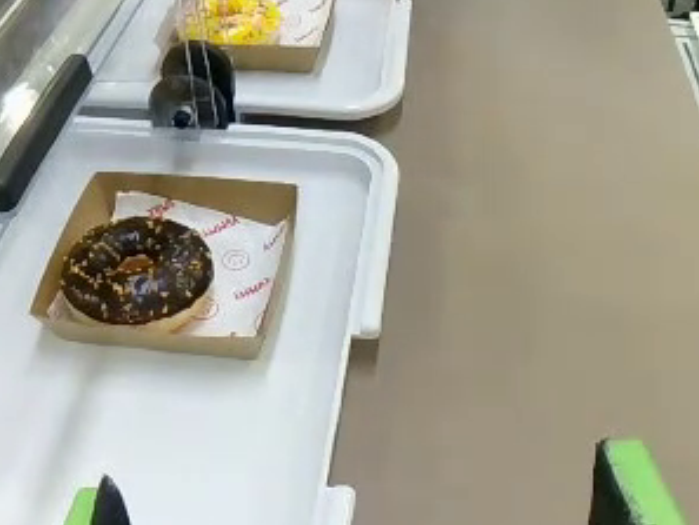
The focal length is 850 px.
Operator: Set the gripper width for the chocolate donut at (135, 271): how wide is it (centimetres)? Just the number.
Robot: 9.1
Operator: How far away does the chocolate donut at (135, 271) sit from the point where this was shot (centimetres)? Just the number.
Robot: 51.1
